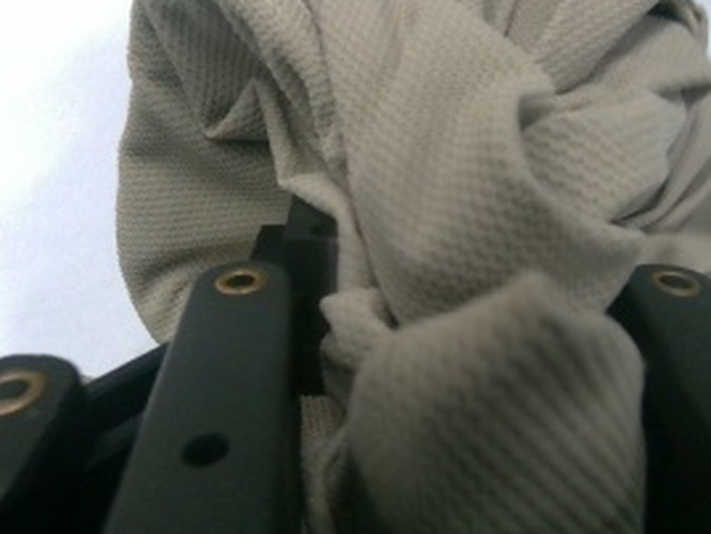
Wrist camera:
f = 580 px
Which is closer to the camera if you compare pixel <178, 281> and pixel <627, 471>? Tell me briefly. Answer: Going with pixel <627, 471>.
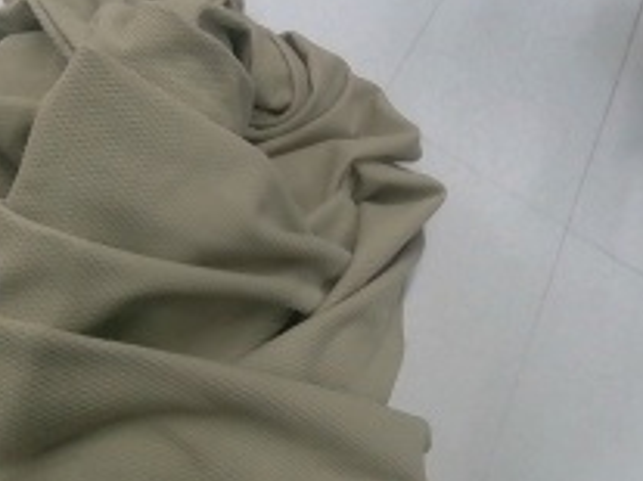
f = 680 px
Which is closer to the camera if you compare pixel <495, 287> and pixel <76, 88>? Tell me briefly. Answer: Going with pixel <76, 88>.
